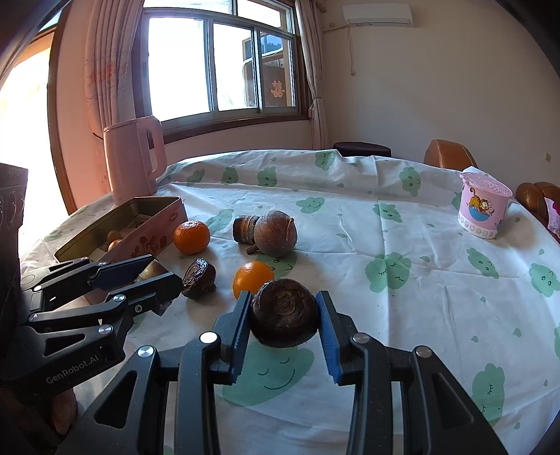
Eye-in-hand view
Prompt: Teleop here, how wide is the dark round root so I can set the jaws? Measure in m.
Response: 0.033

